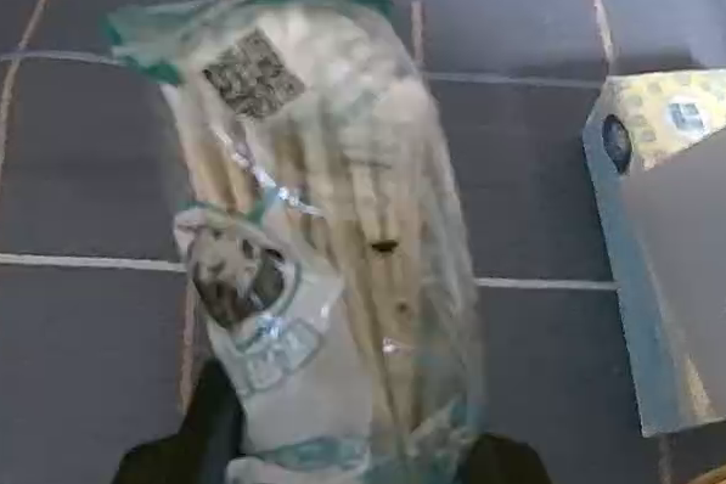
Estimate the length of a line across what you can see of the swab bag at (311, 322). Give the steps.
True size ≈ 4.0 cm
Edge pixels: (210, 347), (473, 285)
Apparent size = √((473 - 210)² + (347 - 285)²) = 270 px
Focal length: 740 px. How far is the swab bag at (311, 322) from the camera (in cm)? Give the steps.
Distance = focal length · true size / apparent size = 740 · 4.0 / 270 = 11.0 cm
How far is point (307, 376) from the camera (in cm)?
9.9
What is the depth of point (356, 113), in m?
0.103
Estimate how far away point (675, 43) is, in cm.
32.8
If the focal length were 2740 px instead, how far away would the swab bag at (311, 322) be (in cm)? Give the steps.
Distance = focal length · true size / apparent size = 2740 · 4.0 / 270 = 40.6 cm
